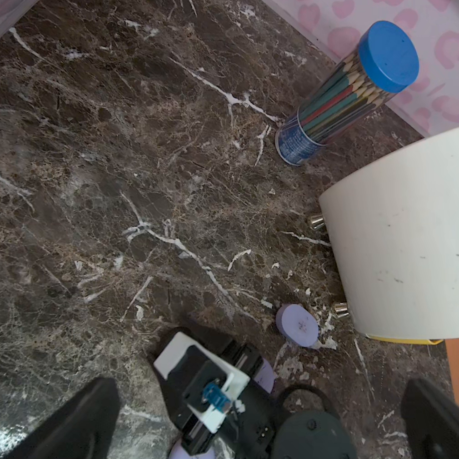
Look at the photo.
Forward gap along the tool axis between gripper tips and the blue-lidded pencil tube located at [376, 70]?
Approx. 262 mm
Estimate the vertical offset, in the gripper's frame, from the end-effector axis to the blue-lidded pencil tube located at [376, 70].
Up by 76 mm
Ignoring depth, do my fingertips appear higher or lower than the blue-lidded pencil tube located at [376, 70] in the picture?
Lower
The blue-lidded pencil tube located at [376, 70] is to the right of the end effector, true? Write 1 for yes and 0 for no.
1
